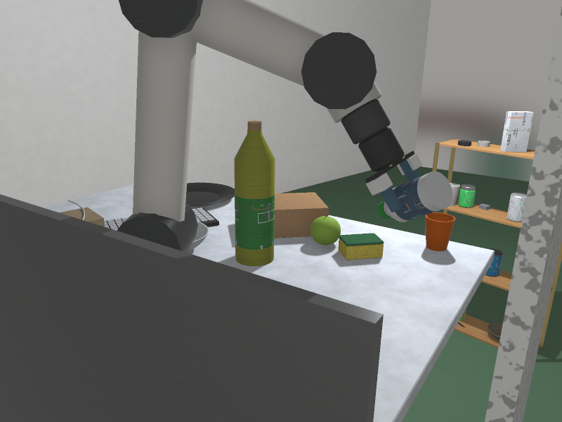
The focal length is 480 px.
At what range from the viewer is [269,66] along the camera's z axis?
70.8cm

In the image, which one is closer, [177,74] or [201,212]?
[177,74]

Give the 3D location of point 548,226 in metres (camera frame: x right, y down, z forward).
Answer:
(0.189, 0.011, 0.337)

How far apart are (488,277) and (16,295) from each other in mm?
1930

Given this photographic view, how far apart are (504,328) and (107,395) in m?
0.608

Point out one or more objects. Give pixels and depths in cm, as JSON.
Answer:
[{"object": "sponge", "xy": [360, 246], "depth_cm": 108.6}, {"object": "bottle", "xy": [419, 197], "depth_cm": 70.0}, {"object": "cup", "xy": [438, 231], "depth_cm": 112.9}]

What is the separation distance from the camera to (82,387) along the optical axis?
0.777 m

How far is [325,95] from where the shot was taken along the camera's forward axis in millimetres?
704

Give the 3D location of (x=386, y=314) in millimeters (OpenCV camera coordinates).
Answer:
(193, 188, 867)

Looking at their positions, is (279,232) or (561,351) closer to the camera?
(279,232)

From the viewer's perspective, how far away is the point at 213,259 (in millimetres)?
1081

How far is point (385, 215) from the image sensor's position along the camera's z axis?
31.05 inches

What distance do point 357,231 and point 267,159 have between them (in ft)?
1.309

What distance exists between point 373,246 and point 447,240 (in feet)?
0.635

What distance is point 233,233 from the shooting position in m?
1.239

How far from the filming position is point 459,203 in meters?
2.191

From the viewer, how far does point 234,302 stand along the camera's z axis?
0.531 meters

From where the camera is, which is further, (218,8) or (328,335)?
(218,8)
